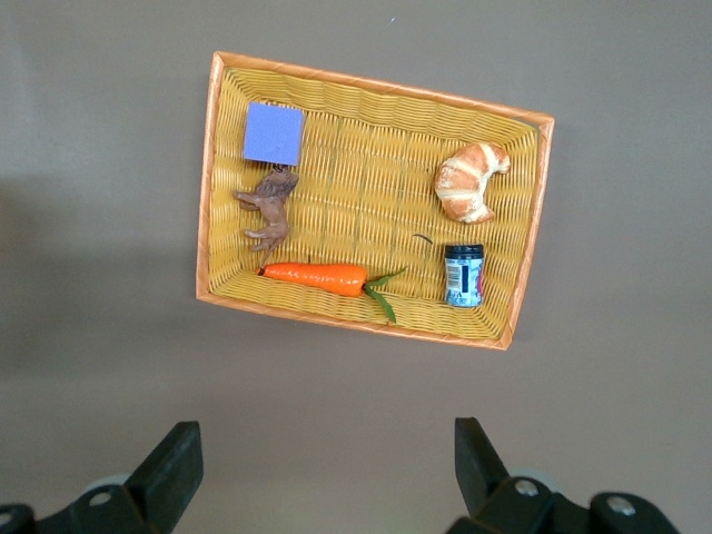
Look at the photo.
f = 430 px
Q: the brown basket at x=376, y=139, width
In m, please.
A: 0.396 metres
